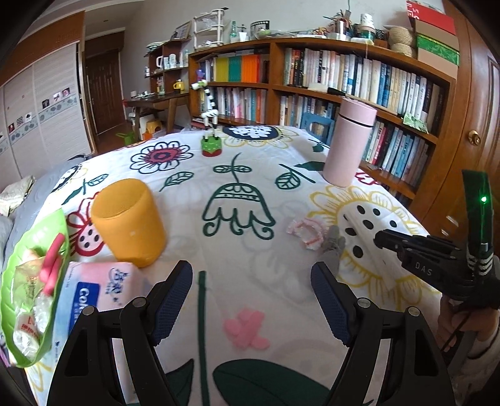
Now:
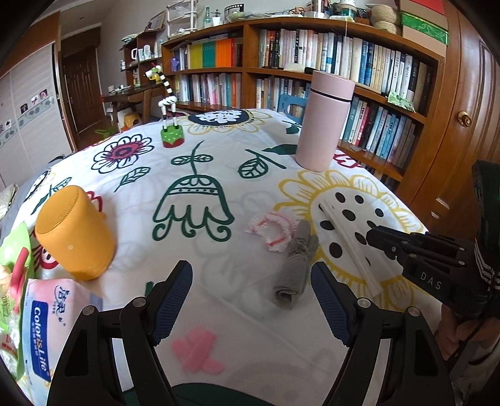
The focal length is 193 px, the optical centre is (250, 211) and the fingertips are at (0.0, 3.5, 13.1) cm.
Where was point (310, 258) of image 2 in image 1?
[340, 254]
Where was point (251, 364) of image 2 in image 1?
[292, 341]
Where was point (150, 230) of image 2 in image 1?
[200, 227]
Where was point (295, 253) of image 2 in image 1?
[329, 250]
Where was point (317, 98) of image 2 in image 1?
[345, 123]
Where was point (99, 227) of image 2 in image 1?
[156, 220]
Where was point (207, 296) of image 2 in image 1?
[255, 283]
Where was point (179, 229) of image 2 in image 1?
[228, 227]
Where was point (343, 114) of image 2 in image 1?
[366, 137]
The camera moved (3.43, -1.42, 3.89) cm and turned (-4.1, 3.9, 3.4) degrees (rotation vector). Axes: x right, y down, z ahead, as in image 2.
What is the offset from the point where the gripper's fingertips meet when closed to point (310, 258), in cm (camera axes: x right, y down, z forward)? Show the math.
Match in image 1: (340, 254)
Lens distortion: too large to triangulate
Depth ≈ 16.7 cm
Right of the camera ≈ 5.5 cm
Down from the camera ≈ 4.3 cm
From the fingertips = (right, down, depth) − fingertips = (5.5, 4.3, 16.7) − (0.0, 3.5, 13.1) = (5.5, 0.8, 3.6) cm
Is that point where the fingertips would close? no
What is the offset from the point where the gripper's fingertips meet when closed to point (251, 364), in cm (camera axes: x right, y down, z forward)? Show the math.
Match in image 1: (292, 341)
Lens distortion: too large to triangulate
Depth ≈ 11.4 cm
Right of the camera ≈ 0.1 cm
Down from the camera ≈ 11.8 cm
From the fingertips = (right, down, depth) − fingertips = (0.1, 11.8, 11.4) − (0.0, 3.5, 13.1) = (0.1, 8.3, -1.7) cm
Is that point where the fingertips would close? no
